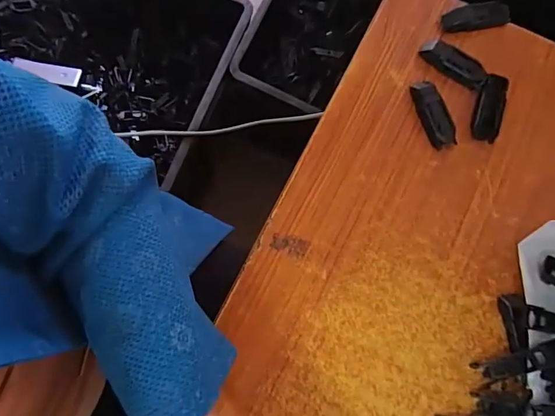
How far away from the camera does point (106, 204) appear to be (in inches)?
9.54

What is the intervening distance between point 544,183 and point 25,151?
0.426m

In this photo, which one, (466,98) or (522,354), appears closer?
(522,354)

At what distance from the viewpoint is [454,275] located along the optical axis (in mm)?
370

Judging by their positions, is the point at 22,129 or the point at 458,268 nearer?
the point at 22,129

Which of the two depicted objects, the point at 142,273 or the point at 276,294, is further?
the point at 276,294

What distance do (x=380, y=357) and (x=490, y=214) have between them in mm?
163

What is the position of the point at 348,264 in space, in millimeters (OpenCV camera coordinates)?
(62, 50, 365)

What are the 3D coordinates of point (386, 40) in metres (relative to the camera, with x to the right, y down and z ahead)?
(0.107, -0.165, 0.410)

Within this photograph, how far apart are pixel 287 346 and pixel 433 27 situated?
0.340 meters

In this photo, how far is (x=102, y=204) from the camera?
0.241 m

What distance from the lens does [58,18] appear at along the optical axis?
31.59 inches

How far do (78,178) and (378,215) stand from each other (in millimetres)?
255

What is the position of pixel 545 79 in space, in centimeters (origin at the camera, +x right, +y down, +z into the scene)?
(26.3, -12.7, 41.9)

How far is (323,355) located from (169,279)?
0.160m

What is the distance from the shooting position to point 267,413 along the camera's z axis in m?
0.334

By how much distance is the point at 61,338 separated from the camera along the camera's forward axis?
0.814 ft

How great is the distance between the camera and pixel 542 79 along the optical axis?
418 millimetres

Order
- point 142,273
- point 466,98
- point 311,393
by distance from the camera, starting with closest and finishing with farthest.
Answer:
1. point 142,273
2. point 311,393
3. point 466,98

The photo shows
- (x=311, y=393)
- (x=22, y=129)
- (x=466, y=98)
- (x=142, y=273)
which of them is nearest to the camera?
(x=22, y=129)

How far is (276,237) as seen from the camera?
365 mm

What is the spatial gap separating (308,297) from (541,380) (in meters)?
0.194

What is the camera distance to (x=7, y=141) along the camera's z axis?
19.5 cm
